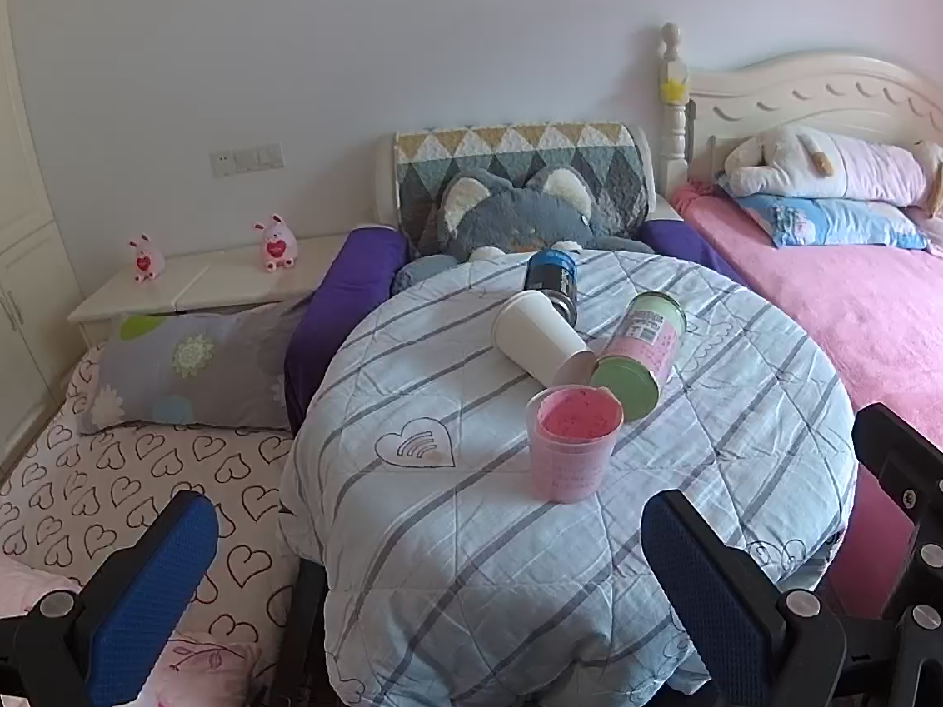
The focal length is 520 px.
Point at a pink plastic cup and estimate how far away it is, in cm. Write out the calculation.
Position in the image: (573, 424)
Edge pixels: (574, 385), (574, 501)
Span in the image = 501 − 385 = 116 px
Real span ≈ 8.7 cm
Distance from the camera = focal length × real span / span in the image = 520 × 8.7 / 116 = 39.0 cm
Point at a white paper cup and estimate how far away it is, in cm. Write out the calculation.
Position in the image: (531, 334)
Edge pixels: (521, 366), (565, 322)
Span in the image = √((565 − 521)² + (366 − 322)²) = 62 px
Real span ≈ 5.9 cm
Distance from the camera = focal length × real span / span in the image = 520 × 5.9 / 62 = 49.5 cm
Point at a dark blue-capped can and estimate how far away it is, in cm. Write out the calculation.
Position in the image: (551, 274)
Edge pixels: (524, 288), (576, 288)
Span in the image = 576 − 524 = 52 px
Real span ≈ 5.8 cm
Distance from the camera = focal length × real span / span in the image = 520 × 5.8 / 52 = 58.0 cm
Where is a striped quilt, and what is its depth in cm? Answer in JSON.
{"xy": [481, 604], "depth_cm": 32.3}
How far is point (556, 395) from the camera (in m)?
0.37
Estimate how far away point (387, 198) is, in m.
1.34
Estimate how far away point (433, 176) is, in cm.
130.1
